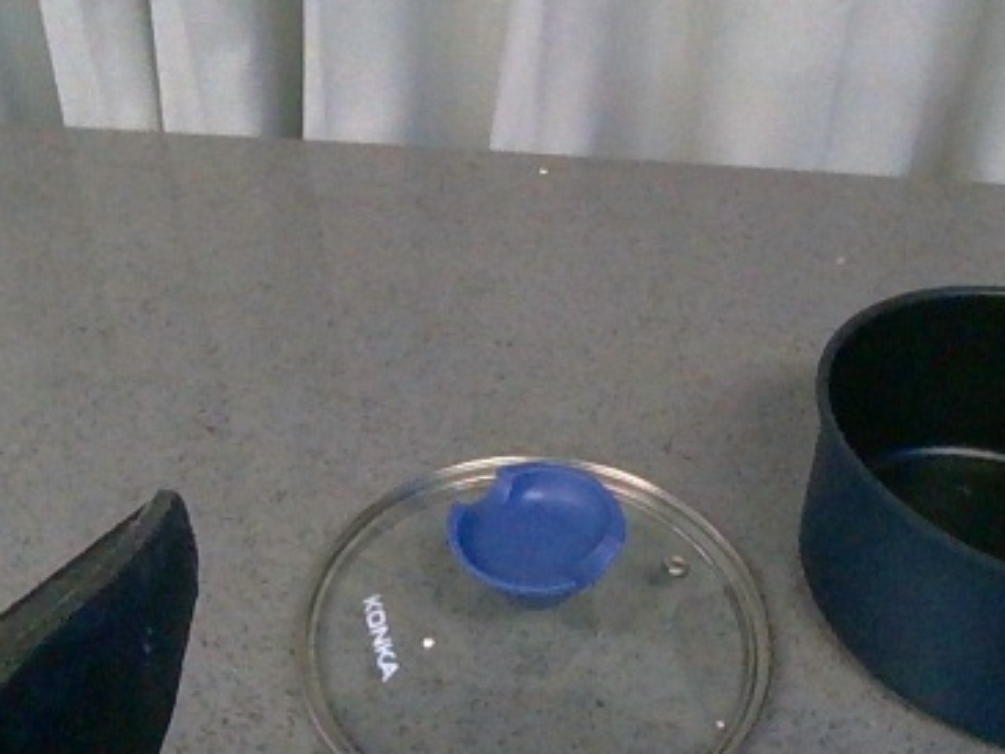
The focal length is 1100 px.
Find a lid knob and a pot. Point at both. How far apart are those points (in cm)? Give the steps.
Lid knob: pixel (541, 537), depth ≈ 37.5 cm
Pot: pixel (987, 414), depth ≈ 46.9 cm
Offset across the image ≈ 19.5 cm
Depth offset = 46.9 − 37.5 = 9.4 cm
Distance = √(offset across the image² + depth offset²) = √(19.5² + 9.4²) = 21.6 cm
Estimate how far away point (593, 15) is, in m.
0.69
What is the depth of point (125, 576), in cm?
8.5
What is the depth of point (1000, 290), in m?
0.44
